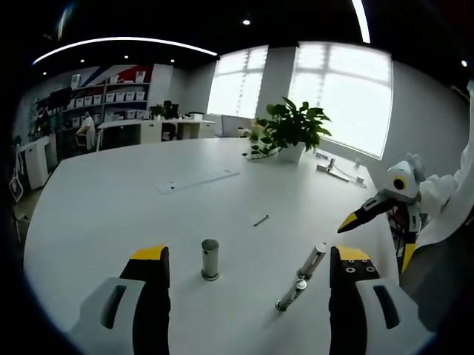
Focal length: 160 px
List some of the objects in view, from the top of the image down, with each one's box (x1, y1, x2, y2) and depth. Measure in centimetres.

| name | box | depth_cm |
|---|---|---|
| green potted plant | [249, 98, 331, 163] | 77.5 |
| green potted plant | [149, 104, 165, 119] | 256.3 |
| white desk | [97, 119, 214, 151] | 225.8 |
| silver metal cylinder | [201, 240, 219, 281] | 17.4 |
| silver metal cylinder | [297, 242, 327, 280] | 17.4 |
| silver metal cylinder | [276, 280, 307, 311] | 14.2 |

